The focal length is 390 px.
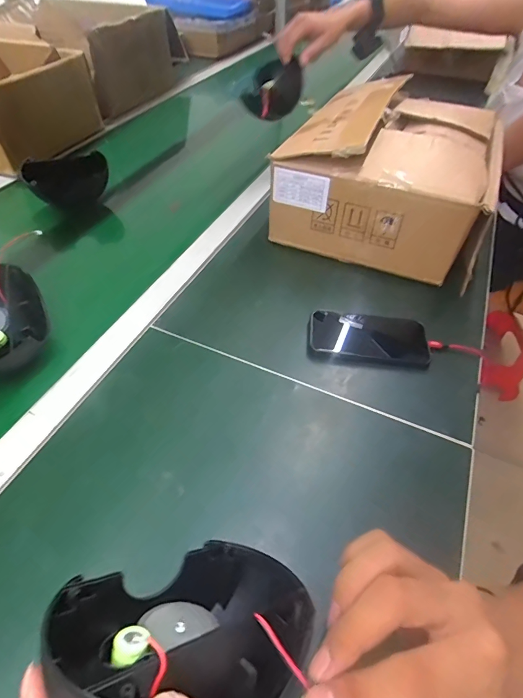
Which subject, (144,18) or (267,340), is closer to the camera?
(267,340)

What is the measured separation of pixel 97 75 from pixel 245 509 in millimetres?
1018

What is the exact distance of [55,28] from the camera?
2.744 feet

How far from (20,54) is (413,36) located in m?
1.022

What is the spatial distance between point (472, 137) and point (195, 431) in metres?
0.586

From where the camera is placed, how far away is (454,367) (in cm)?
47.8

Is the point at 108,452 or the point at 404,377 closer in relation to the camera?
the point at 108,452

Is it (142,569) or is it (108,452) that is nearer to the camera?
(142,569)

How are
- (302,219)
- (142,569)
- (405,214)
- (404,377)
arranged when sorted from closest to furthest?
(142,569)
(404,377)
(405,214)
(302,219)

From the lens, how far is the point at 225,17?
134.3cm

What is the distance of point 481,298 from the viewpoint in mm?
560

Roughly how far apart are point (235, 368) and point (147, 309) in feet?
0.512

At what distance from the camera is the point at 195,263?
0.613 m

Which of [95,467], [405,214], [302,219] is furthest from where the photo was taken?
[302,219]

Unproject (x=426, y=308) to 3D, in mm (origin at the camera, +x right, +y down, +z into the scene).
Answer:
(242, -60, 578)

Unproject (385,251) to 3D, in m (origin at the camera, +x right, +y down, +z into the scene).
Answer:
(0.177, -0.139, 0.564)

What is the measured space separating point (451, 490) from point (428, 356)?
0.176 meters

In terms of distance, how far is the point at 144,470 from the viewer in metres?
0.379

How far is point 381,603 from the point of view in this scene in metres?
0.190

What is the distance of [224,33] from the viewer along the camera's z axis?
1.323 meters

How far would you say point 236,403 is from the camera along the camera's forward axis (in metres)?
0.436

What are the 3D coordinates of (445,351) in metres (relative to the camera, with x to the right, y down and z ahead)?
(0.229, 0.003, 0.489)

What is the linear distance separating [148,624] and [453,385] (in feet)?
1.293
